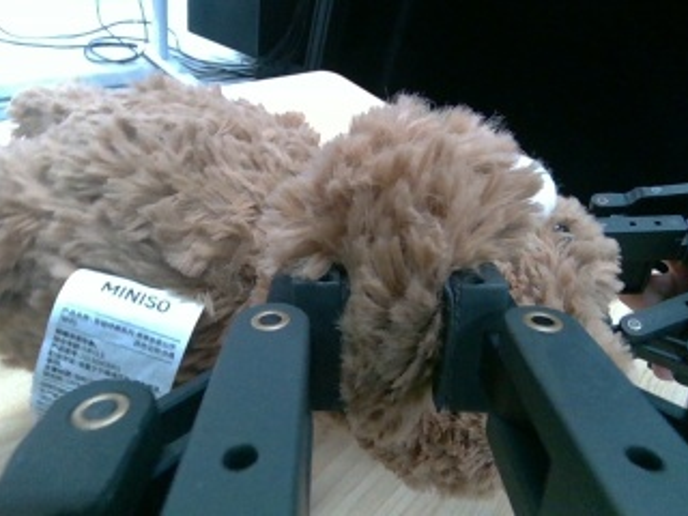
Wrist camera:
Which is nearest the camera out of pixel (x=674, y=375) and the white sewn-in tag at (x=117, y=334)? the white sewn-in tag at (x=117, y=334)
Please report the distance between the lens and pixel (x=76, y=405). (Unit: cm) 6 centimeters
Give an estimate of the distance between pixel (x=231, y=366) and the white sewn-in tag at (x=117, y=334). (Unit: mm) 62 millimeters
